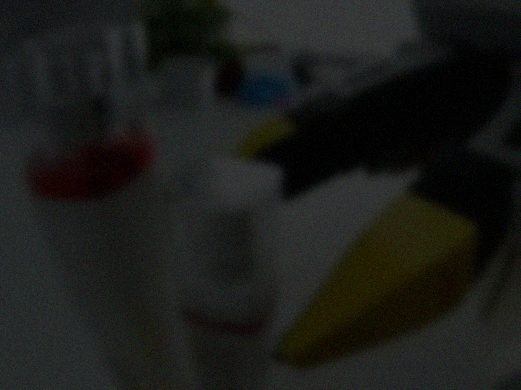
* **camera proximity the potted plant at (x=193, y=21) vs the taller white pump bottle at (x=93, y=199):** the taller white pump bottle
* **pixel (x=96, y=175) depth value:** 0.082 m
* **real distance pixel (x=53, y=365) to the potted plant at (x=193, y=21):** 0.798 m
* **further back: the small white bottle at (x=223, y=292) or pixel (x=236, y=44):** pixel (x=236, y=44)
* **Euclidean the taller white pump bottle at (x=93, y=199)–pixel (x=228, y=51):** 0.823 m
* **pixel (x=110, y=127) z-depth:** 0.087 m
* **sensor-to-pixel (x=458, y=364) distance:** 0.158 m
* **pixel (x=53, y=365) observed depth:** 0.145 m
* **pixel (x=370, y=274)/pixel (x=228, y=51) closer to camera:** pixel (x=370, y=274)
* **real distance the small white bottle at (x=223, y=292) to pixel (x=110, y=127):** 0.057 m
